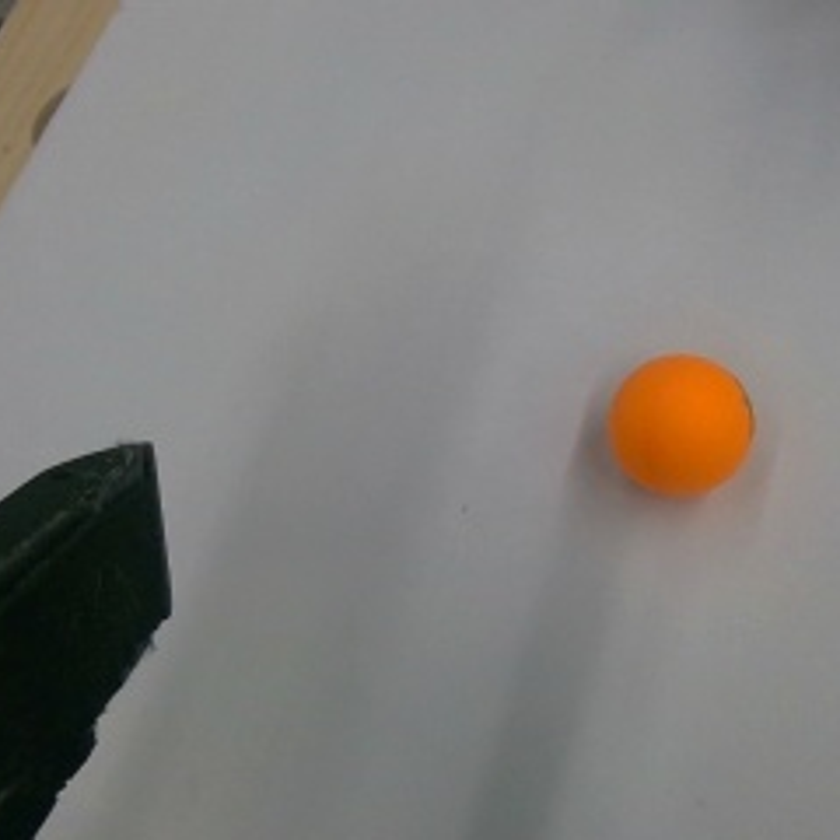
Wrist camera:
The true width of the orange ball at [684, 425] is 3.9 centimetres.
